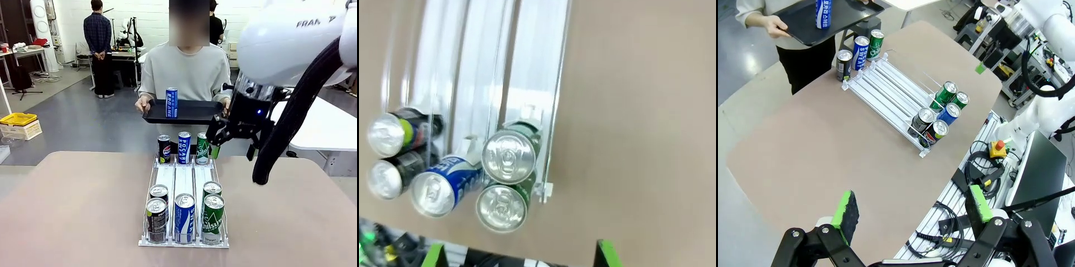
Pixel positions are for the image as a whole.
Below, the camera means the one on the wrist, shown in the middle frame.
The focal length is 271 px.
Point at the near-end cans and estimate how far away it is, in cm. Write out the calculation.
Position in the image: (509, 156)
Opposite edges: (485, 143), (536, 159)
Size in the image = √((536 − 485)² + (159 − 143)²) = 53 px
Physical size ≈ 4.9 cm
Distance = focal length × physical size ÷ size in the image = 271 × 4.9 ÷ 53 = 25.1 cm
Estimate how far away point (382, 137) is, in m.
0.279
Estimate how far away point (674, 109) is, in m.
0.351
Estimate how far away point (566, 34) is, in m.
0.346
